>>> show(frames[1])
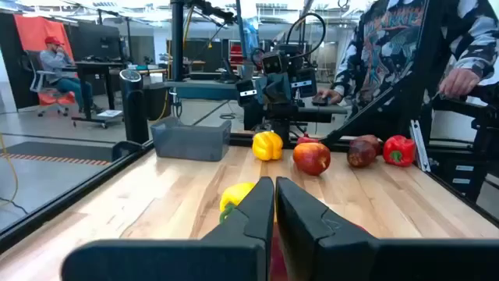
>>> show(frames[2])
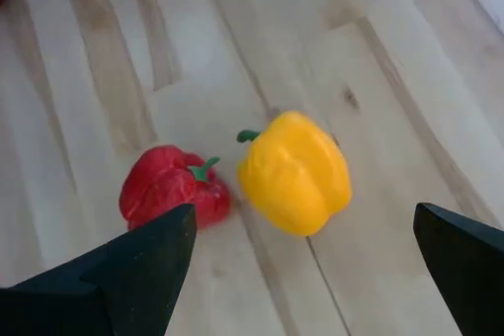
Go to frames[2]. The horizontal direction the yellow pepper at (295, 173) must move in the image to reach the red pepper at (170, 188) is left.
